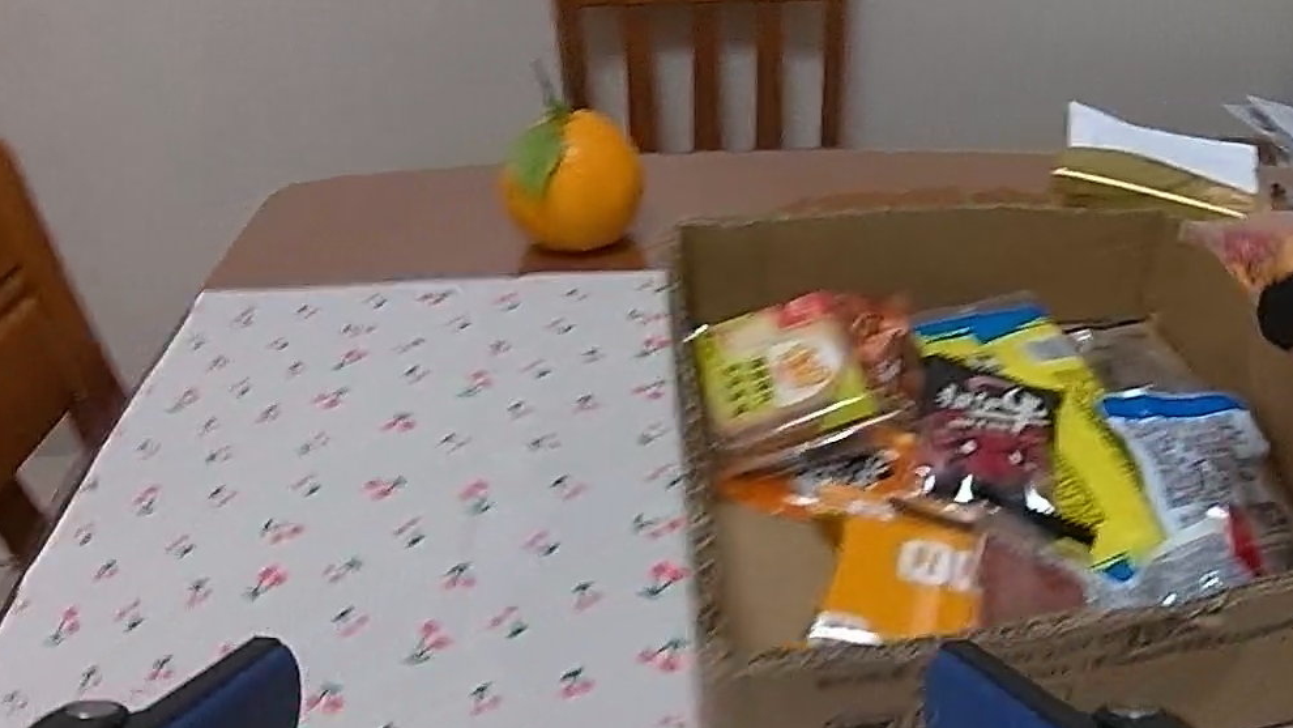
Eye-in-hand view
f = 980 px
Towing the yellow packet near (901, 575) and the orange near (568, 179) away from the lens together, is the yellow packet near (901, 575) the trailing one?
=> yes
If the orange near (568, 179) and the yellow packet near (901, 575) swapped places, would the orange near (568, 179) end up farther from the camera than it is now?
=> no
Turn the picture a full 360 degrees. Is the orange near (568, 179) now to the left or right of the yellow packet near (901, 575)?
=> left
If the yellow packet near (901, 575) were pushed to the right in the image, would it end up nearer the photo's centre?
=> no
Which half of a non-mirrored copy of this photo contains the part of the cherry-print cloth near (430, 486), left or right?
=> left
